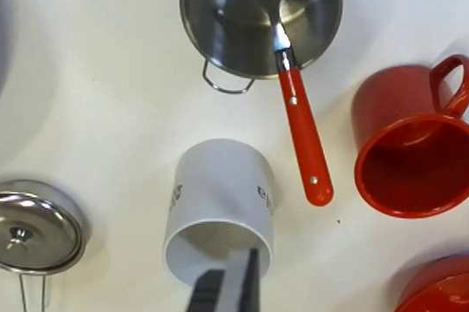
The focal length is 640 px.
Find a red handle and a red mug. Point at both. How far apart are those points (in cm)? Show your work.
Red handle: at (300, 115), depth ≈ 37.8 cm
Red mug: at (420, 157), depth ≈ 50.3 cm
Gap in the image plane ≈ 9.4 cm
Depth gap = 50.3 - 37.8 = 12.5 cm
Straight-line distance = sqrt(gap in the image plane^2 + depth gap^2) = sqrt(9.4^2 + 12.5^2) = 15.6 cm
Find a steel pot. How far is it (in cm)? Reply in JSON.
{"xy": [227, 19], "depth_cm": 37.6}
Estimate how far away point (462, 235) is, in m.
0.594
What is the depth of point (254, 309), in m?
0.135
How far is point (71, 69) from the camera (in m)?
0.464
